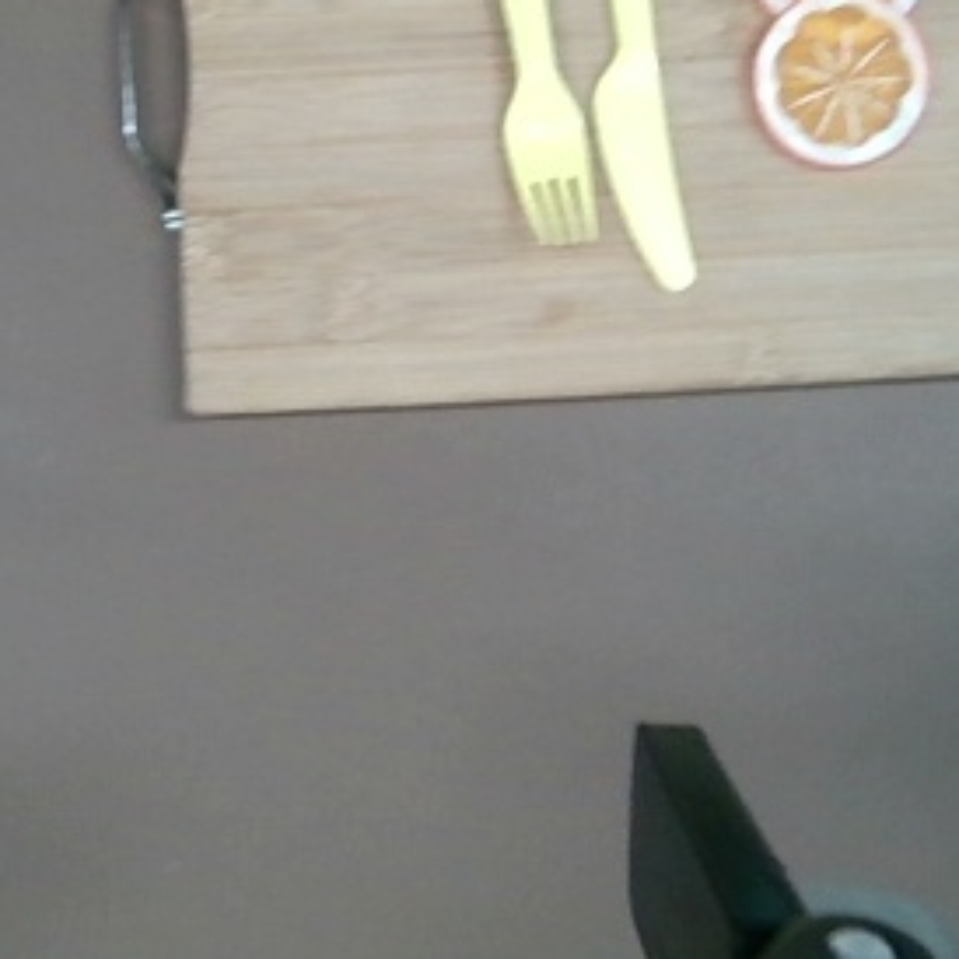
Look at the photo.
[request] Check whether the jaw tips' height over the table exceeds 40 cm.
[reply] Nope.
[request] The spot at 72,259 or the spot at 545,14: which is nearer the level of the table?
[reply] The spot at 72,259.
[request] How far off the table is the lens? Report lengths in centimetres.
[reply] 45.3 cm.
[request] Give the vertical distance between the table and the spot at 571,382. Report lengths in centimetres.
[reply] 1.6 cm.
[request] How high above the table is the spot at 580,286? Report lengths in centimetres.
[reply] 1.7 cm.
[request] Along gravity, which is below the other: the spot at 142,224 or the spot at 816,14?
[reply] The spot at 142,224.
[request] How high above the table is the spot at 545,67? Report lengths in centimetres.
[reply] 2.5 cm.
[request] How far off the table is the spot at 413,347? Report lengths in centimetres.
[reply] 1.7 cm.
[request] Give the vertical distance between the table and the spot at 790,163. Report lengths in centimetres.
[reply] 1.7 cm.
